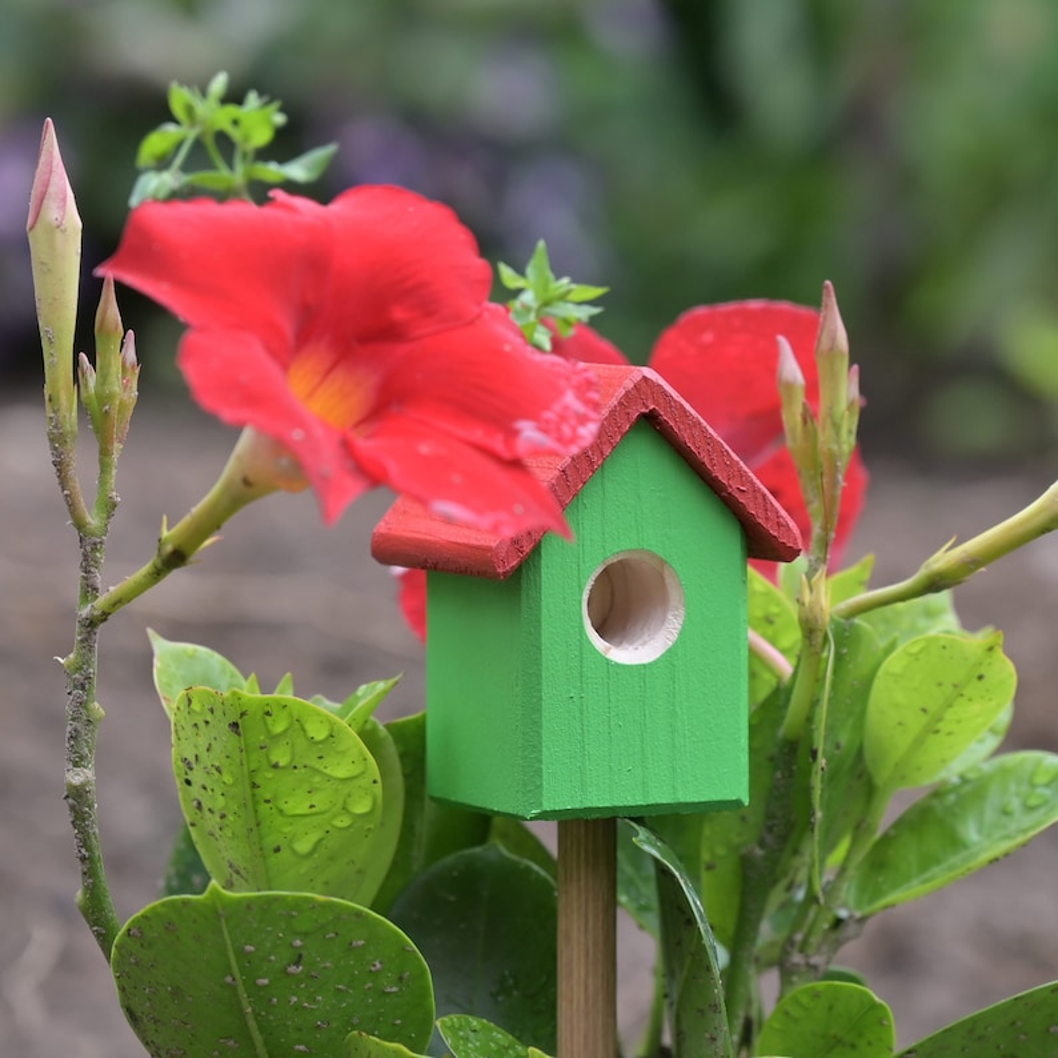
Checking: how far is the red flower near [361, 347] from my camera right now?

It's about 35.2 centimetres away.

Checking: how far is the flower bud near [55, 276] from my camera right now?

It's about 35.2 centimetres away.

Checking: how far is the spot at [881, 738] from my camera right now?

It's about 41.3 centimetres away.

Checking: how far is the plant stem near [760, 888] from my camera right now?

It's about 41.5 centimetres away.

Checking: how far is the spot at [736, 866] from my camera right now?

It's about 42.7 centimetres away.

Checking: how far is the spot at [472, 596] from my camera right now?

It's about 39.4 centimetres away.

